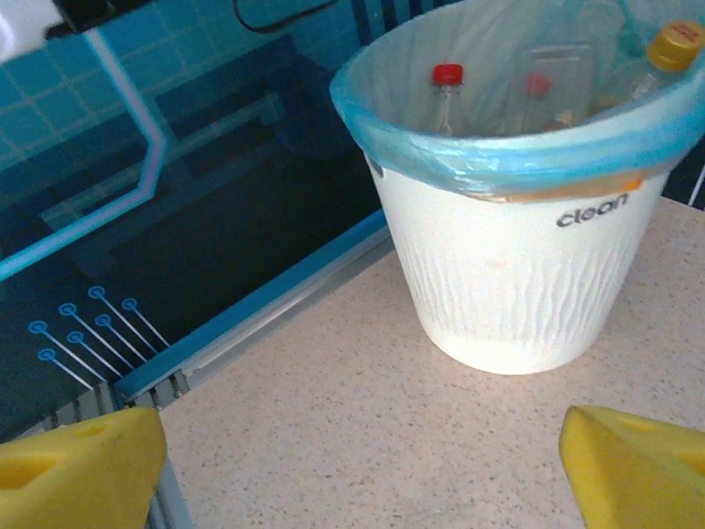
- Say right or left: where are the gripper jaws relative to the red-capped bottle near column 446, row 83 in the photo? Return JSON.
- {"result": "left"}
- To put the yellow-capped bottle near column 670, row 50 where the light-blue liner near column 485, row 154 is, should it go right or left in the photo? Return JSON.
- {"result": "left"}
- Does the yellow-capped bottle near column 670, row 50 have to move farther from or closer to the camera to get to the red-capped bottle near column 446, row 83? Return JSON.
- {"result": "farther"}
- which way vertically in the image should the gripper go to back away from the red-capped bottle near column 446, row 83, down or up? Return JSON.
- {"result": "down"}
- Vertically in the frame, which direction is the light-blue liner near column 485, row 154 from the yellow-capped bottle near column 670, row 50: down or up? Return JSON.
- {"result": "down"}
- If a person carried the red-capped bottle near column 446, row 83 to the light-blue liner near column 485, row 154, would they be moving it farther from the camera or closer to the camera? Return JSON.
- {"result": "closer"}
